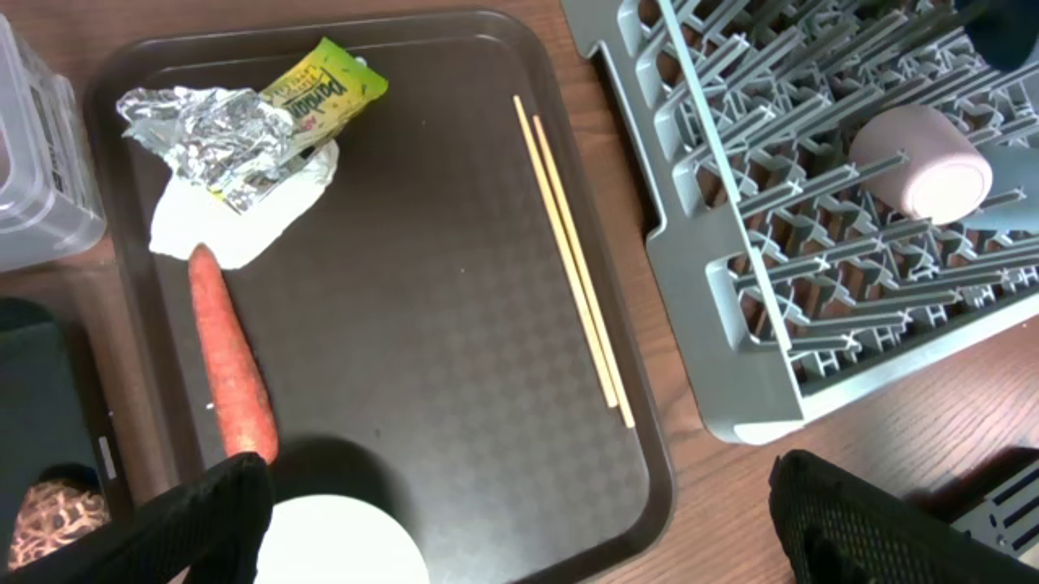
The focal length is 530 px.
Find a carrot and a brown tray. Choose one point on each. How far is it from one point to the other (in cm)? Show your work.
Carrot: pixel (236, 386), depth ≈ 29.5 cm
Brown tray: pixel (448, 422), depth ≈ 35.0 cm
Offset in the image plane ≈ 11.7 cm
Depth offset = 35.0 - 29.5 = 5.5 cm
Distance = √(offset in the image plane² + depth offset²) = √(11.7² + 5.5²) = 12.9 cm
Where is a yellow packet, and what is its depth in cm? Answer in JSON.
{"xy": [330, 86], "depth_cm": 33.9}
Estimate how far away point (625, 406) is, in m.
0.38
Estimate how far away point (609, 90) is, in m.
0.42
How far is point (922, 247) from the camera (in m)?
0.46
